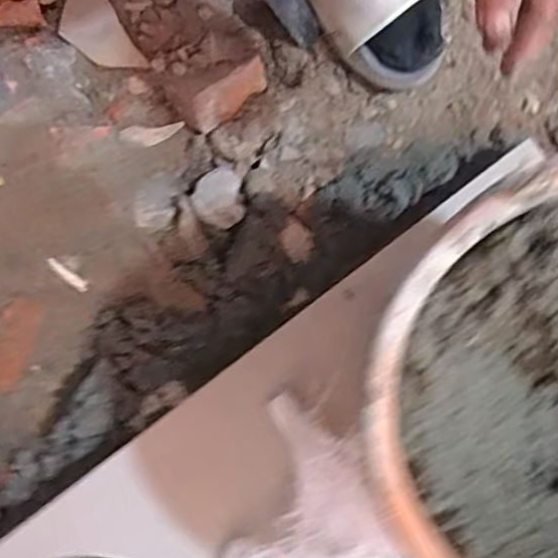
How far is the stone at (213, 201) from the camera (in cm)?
58.1
